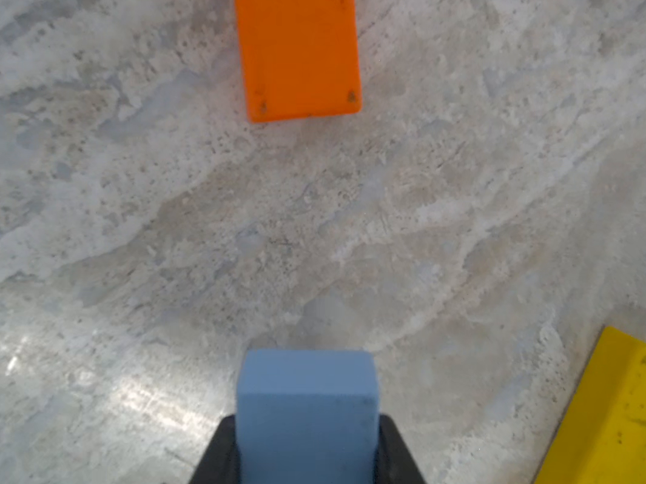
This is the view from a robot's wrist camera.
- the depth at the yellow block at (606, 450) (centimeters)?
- 14.6 cm.
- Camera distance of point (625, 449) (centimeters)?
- 14.8 cm.
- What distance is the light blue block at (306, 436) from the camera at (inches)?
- 3.4 in.
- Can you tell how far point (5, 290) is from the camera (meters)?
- 0.105 m.
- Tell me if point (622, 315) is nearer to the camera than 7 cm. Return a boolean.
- False
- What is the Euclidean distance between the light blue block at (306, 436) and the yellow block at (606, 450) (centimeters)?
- 11.8 cm.
